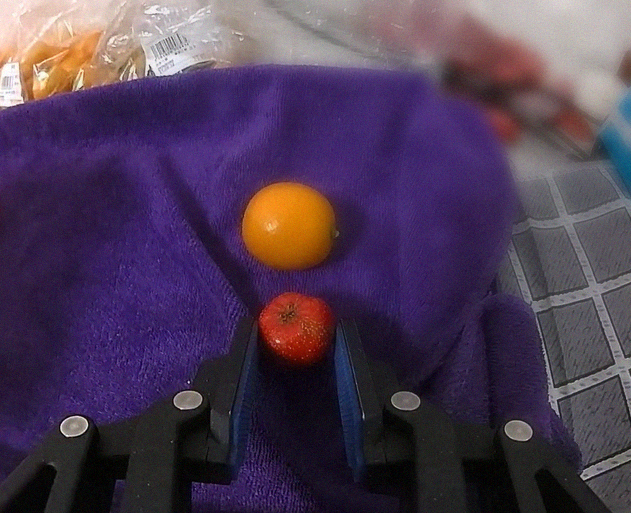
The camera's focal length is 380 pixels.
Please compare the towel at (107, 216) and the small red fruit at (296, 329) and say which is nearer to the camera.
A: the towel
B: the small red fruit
B
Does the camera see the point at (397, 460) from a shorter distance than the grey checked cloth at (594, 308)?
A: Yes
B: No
A
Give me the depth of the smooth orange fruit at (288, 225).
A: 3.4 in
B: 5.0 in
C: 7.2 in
B
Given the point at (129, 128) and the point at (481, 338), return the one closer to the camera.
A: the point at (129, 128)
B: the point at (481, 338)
B
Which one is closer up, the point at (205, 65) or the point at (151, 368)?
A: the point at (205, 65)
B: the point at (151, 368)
B
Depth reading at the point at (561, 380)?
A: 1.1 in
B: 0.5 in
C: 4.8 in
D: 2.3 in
C
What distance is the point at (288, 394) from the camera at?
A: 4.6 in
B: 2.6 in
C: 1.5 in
A
